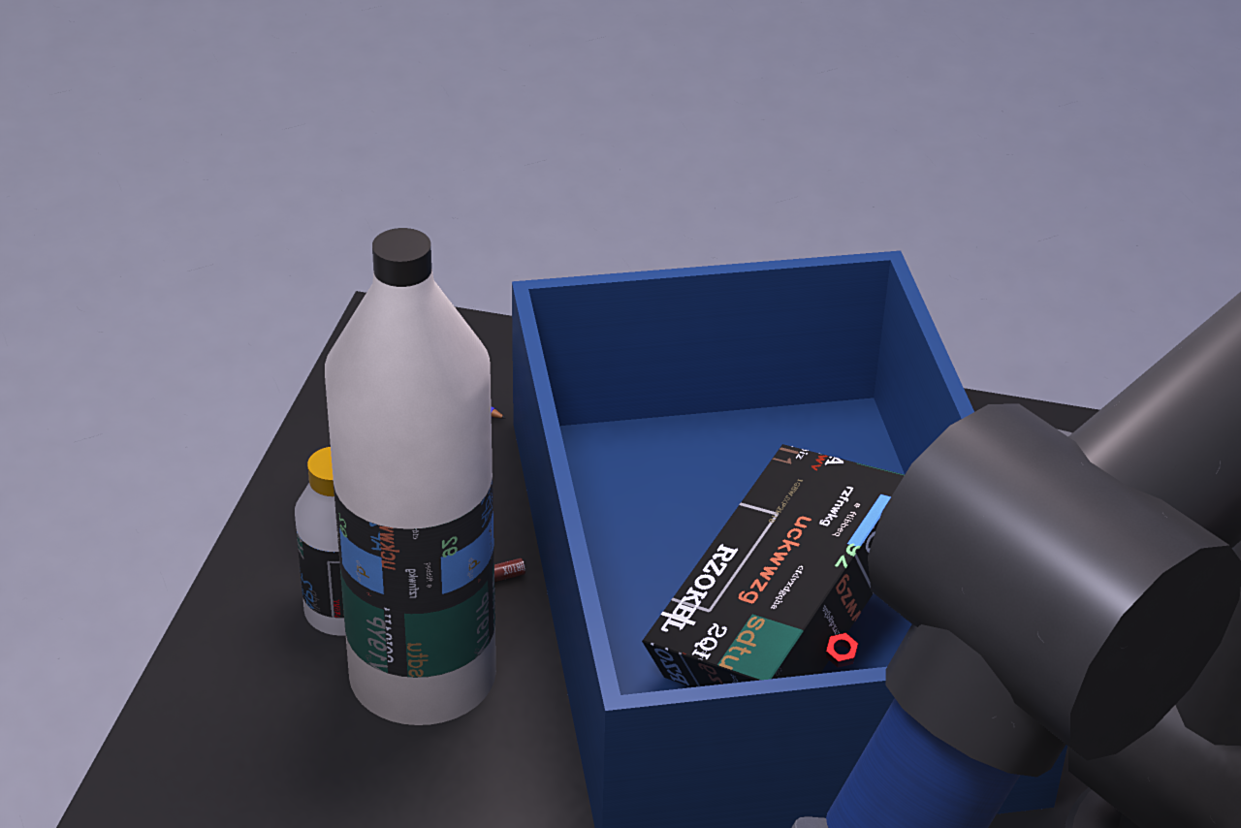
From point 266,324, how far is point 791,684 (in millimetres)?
1530

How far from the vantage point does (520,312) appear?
1401 mm

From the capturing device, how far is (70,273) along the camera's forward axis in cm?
264.8

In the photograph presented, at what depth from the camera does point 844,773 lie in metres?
1.201

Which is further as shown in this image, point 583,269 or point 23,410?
point 583,269

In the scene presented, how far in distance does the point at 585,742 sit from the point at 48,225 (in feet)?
5.532

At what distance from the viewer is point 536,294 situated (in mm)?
1425

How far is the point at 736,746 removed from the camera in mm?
1173

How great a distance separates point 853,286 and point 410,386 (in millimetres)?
425

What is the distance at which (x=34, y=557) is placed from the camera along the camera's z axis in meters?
2.266

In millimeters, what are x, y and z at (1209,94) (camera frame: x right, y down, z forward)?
(809, -439, 3028)

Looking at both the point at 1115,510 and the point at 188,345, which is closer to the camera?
the point at 1115,510

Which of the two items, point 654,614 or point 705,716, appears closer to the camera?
point 705,716

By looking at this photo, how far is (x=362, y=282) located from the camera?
2.647 m

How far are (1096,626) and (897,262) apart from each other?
65.9cm

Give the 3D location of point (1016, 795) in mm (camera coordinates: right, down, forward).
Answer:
(222, 214, 1238)

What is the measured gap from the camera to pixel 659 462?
4.825ft
